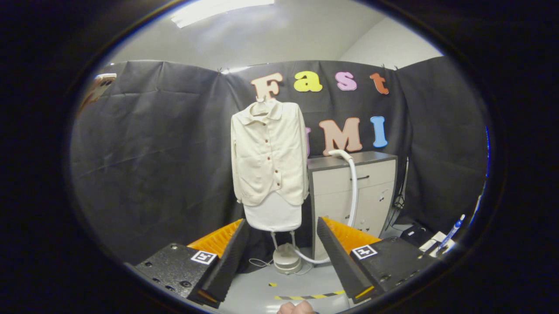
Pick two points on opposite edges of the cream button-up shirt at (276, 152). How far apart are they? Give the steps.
Real span ~ 42.0 cm
Edge pixels: (231, 154), (306, 151)
Apparent span = sqrt((306 - 231)**2 + (154 - 151)**2) = 75 px
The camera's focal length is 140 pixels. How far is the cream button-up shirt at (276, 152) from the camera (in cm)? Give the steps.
Distance = focal length * real span / apparent span = 140 * 42.0 / 75 = 78.4 cm
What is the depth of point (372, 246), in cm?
6.7
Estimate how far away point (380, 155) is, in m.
0.732
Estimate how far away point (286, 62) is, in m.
0.960
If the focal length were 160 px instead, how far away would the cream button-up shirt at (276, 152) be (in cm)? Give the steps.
Distance = focal length * real span / apparent span = 160 * 42.0 / 75 = 89.6 cm
